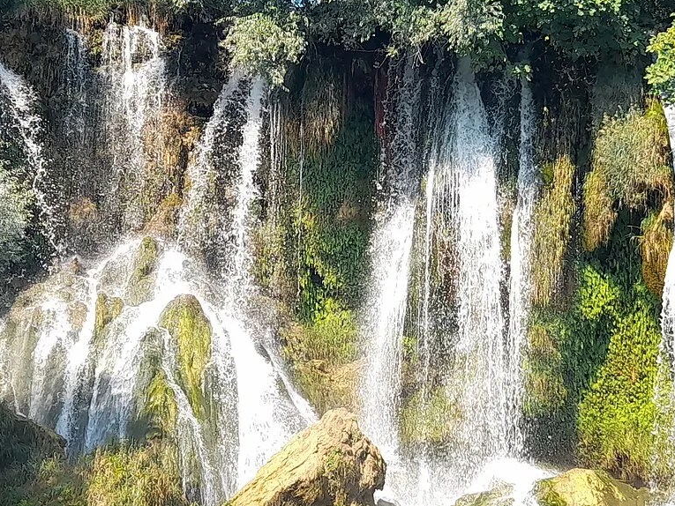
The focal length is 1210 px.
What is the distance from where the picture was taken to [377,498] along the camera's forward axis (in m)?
24.8

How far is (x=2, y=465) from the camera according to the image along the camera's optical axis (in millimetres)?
21765

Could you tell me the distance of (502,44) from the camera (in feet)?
90.7

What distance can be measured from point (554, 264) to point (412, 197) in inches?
158

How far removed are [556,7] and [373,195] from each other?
20.9 ft

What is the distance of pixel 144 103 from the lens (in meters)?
29.5

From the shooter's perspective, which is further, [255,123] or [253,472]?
[255,123]

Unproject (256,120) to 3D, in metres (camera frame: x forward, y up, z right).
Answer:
(29.13, 3.18, -1.91)

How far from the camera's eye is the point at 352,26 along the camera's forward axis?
89.1 feet

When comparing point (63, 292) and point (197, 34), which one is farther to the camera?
point (197, 34)

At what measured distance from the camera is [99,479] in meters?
21.2

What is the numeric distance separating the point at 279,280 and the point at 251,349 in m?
3.07

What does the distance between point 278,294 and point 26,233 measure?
5.74 metres

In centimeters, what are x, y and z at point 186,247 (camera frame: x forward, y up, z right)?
(2801, 14, -340)

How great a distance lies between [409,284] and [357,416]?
323 cm

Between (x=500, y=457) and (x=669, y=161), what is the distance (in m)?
7.47

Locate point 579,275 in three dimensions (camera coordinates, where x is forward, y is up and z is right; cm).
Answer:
(2697, -51, 547)

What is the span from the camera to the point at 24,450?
2190 cm

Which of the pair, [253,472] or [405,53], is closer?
[253,472]

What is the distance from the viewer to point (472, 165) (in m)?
28.3

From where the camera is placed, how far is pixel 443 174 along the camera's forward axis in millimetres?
28430
